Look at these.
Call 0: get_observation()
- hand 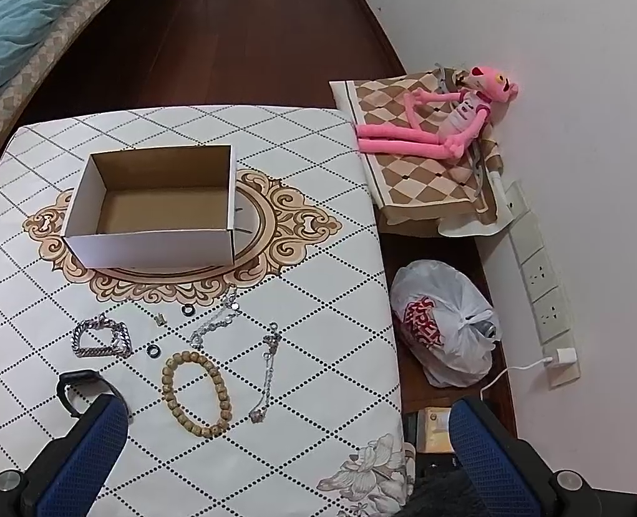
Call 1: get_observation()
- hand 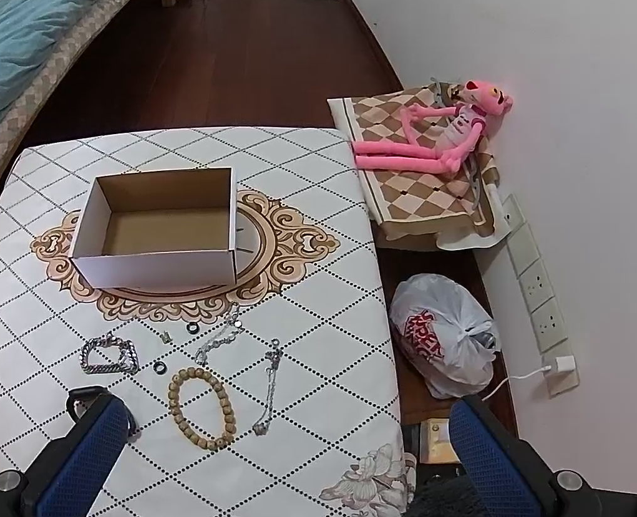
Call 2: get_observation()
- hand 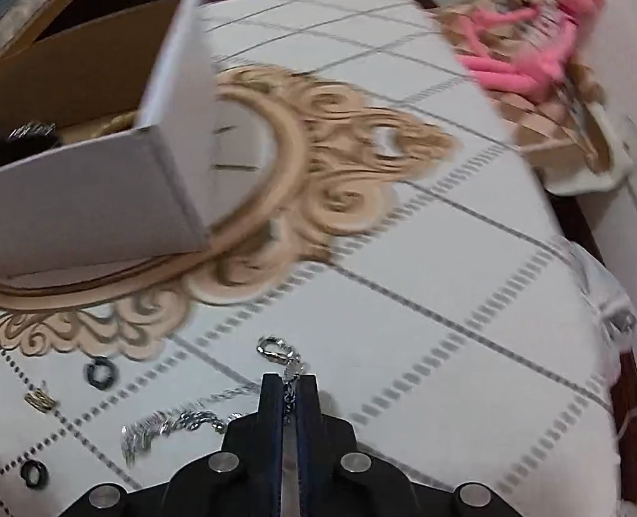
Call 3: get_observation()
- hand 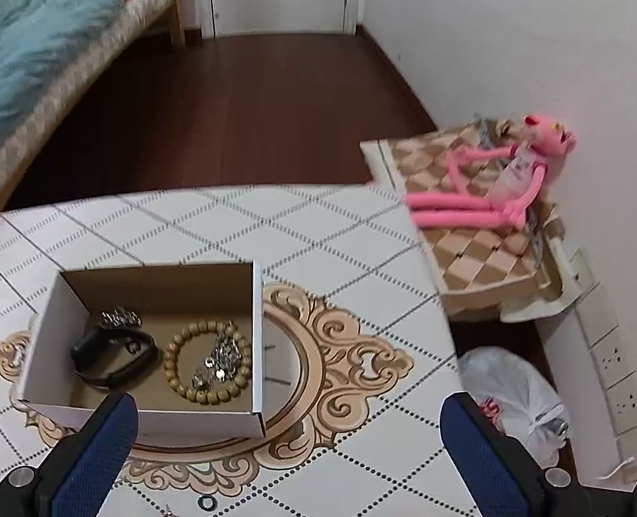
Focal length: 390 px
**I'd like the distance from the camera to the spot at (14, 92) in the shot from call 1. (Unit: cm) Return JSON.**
{"estimate_cm": 57.0}

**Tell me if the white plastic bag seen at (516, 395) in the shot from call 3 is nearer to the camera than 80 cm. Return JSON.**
{"estimate": true}

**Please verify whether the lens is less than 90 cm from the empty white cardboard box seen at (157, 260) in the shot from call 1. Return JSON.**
{"estimate": true}

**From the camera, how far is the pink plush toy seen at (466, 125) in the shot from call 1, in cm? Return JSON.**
{"estimate_cm": 82.2}

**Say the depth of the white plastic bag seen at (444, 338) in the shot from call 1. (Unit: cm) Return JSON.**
{"estimate_cm": 72.2}

